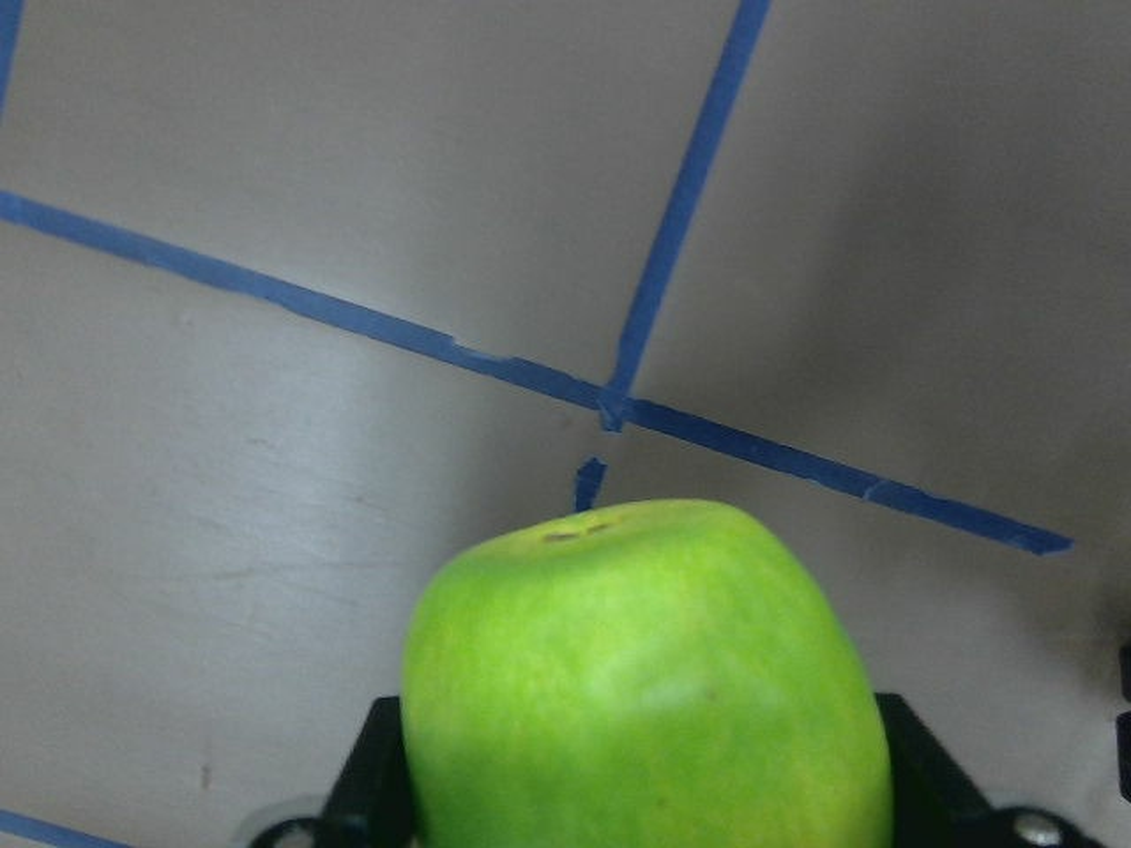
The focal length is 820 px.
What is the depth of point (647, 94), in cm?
28.1
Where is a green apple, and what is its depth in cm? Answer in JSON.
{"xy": [633, 675], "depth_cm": 12.0}
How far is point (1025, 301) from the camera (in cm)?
29.5
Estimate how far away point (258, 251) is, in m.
0.288
